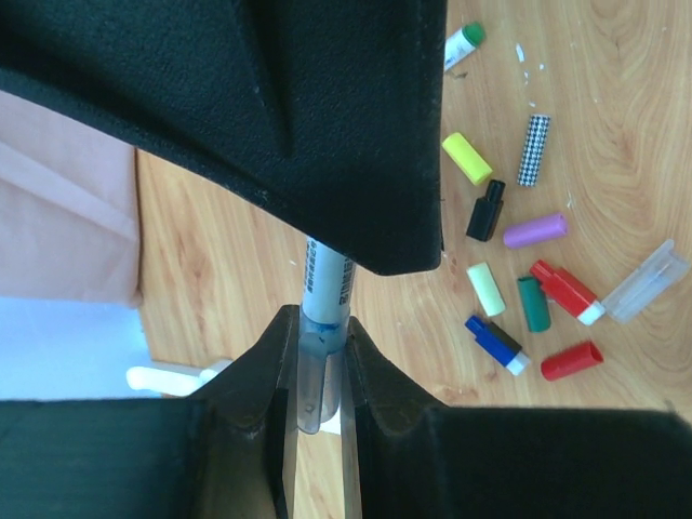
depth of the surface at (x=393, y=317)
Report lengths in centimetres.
33.1 cm

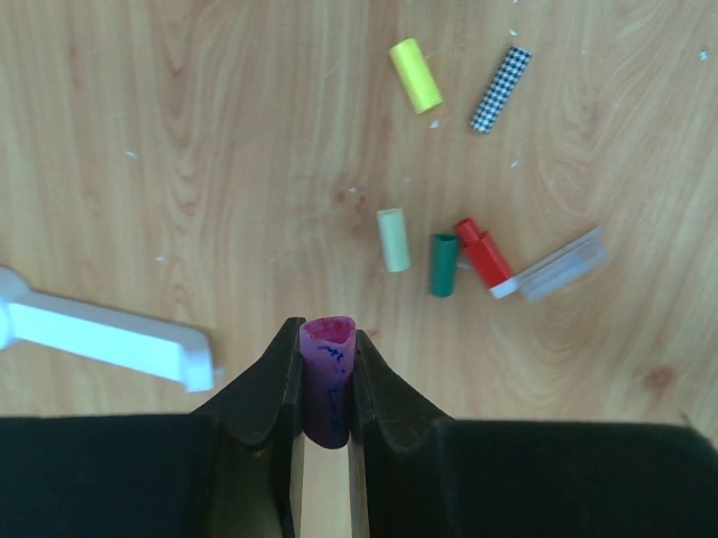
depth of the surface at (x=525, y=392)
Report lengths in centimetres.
26.0 cm

